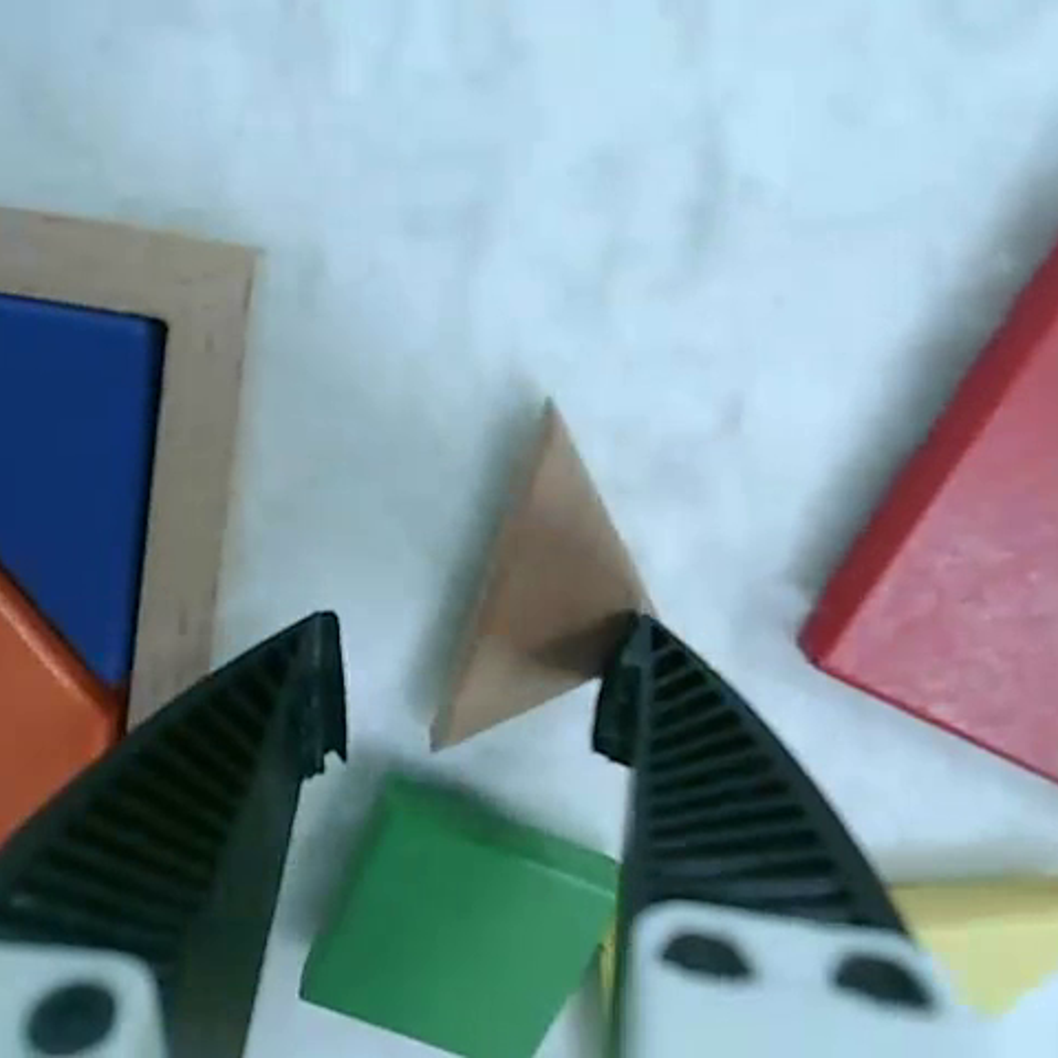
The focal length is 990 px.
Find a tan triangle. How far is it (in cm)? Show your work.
Location: (547, 578)
Edges: (482, 573), (622, 619)
Apparent size = sqrt((622 - 482)**2 + (619 - 573)**2) = 147 px
Real size ~ 1.8 cm
Distance = focal length * real size / apparent size = 990 * 1.8 / 147 = 12.1 cm
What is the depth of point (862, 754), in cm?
12.7
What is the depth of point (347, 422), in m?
0.123
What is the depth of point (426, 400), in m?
0.121
